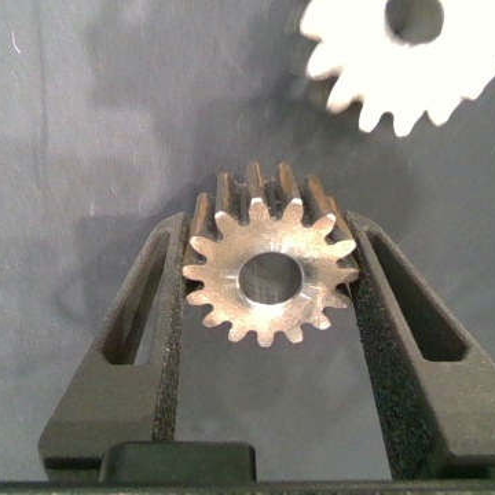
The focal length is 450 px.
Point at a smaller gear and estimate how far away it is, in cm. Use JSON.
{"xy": [264, 282], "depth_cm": 11.4}
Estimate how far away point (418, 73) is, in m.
0.102
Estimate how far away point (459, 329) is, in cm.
8.0
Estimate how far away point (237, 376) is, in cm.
17.3
